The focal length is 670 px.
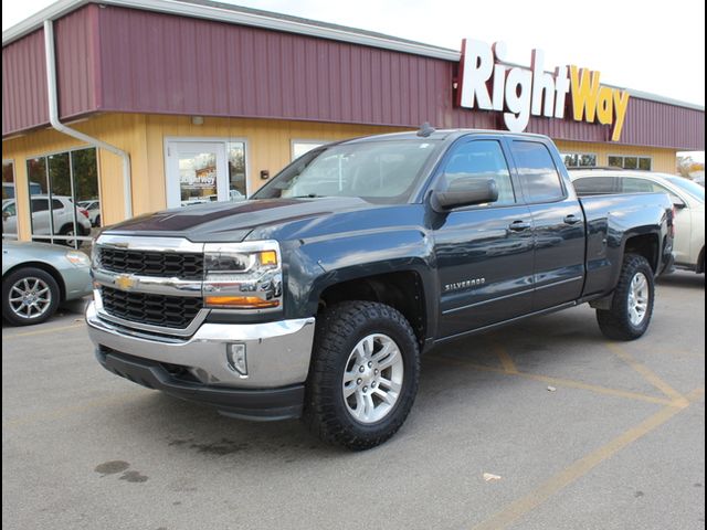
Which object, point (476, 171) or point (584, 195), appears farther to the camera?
point (584, 195)

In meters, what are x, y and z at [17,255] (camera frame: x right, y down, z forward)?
(-4.00, -0.11, 7.91)

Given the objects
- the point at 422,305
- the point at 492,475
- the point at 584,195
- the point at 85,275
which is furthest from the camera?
the point at 85,275

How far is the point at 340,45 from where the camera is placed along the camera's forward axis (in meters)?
11.7

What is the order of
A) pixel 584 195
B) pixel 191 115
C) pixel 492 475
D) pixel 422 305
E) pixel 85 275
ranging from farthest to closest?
pixel 191 115, pixel 85 275, pixel 584 195, pixel 422 305, pixel 492 475

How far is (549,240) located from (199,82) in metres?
6.59

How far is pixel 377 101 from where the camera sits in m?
12.4

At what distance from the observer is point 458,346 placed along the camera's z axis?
6652 mm

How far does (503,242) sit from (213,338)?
7.82 feet

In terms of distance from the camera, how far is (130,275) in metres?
3.89

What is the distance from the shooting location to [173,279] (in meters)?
3.63

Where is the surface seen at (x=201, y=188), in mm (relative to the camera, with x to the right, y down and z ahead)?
(-2514, -1271, 11008)

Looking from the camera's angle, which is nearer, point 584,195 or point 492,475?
point 492,475

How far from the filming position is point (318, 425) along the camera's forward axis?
12.3 feet

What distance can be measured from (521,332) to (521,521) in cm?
416

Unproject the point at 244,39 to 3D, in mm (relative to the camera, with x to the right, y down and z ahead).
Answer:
(-1707, -3543, 10430)

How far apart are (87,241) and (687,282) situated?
411 inches

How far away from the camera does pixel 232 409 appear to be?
3.59m

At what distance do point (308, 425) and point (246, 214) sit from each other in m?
1.27

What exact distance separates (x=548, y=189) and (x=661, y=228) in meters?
2.03

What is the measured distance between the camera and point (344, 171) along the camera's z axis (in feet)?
16.3

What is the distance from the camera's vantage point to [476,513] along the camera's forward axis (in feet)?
10.6

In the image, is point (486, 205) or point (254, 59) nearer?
point (486, 205)
